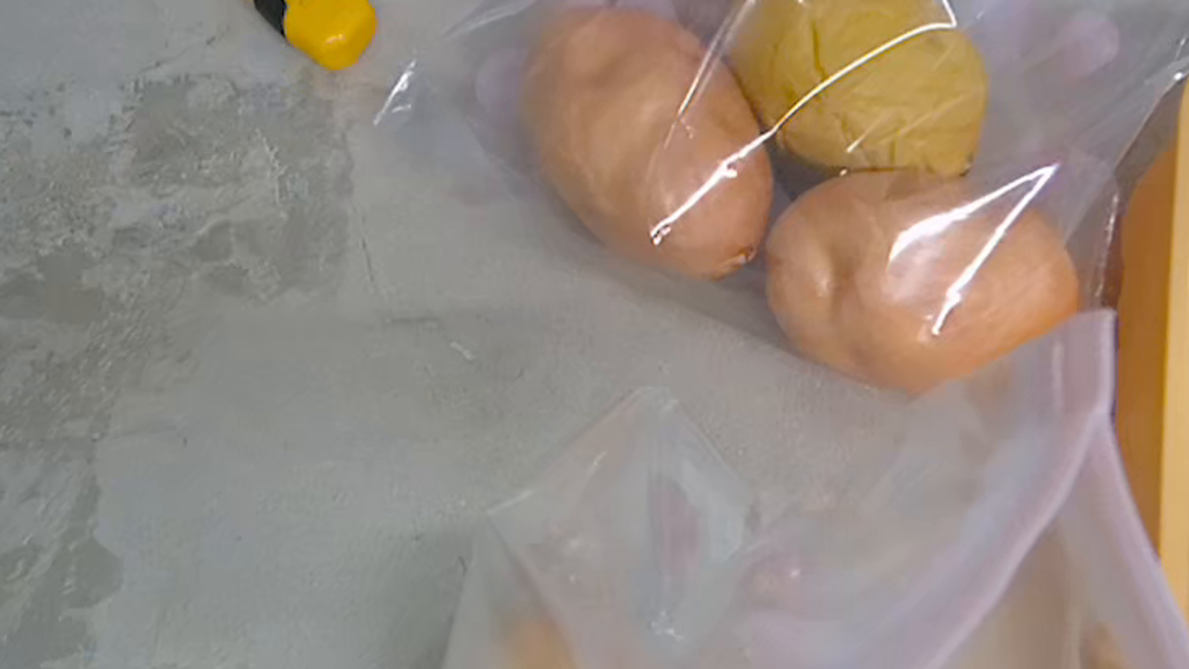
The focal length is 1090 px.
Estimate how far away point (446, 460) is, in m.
0.348
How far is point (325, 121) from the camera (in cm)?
37.9
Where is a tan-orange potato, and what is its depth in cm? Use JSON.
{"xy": [910, 276], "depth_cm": 30.8}
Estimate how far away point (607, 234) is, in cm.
34.1
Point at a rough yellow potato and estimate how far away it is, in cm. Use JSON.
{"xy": [855, 66], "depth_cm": 32.4}
